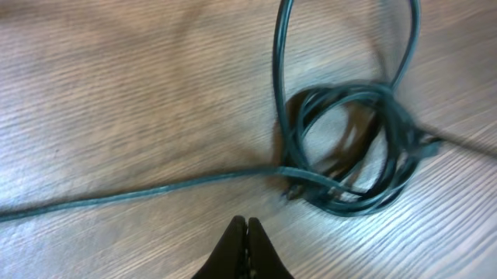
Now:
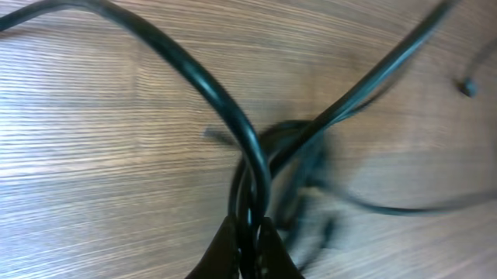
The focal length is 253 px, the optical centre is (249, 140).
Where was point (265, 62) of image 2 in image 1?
out of view
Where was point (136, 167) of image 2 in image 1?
out of view
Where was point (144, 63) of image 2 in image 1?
out of view
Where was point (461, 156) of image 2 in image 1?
[460, 39]
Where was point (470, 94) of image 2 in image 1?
out of view
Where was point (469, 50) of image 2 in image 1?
out of view
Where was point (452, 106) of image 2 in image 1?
out of view
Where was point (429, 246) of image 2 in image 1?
[445, 199]
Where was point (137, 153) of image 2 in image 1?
out of view
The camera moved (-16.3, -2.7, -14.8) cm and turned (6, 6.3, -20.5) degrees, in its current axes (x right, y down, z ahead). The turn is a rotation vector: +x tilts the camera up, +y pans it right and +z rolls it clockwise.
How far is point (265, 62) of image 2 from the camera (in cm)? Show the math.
Match in image 1: out of view, so can't triangulate
Estimated depth ≈ 23.7 cm
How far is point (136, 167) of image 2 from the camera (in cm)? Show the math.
Match in image 1: out of view, so can't triangulate
Estimated depth ≈ 19.6 cm
